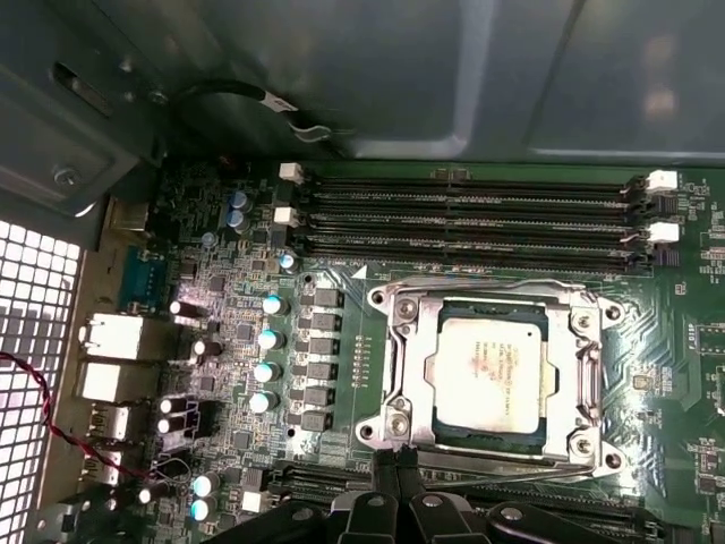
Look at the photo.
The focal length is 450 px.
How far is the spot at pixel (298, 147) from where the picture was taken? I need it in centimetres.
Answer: 20.6 centimetres
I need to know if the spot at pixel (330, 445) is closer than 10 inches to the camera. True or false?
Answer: True
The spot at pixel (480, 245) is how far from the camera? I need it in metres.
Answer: 0.190 metres
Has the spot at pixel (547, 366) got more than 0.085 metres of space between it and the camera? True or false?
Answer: True
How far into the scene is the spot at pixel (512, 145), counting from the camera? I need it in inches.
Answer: 7.2 inches
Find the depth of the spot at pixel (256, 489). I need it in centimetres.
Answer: 16.8 centimetres
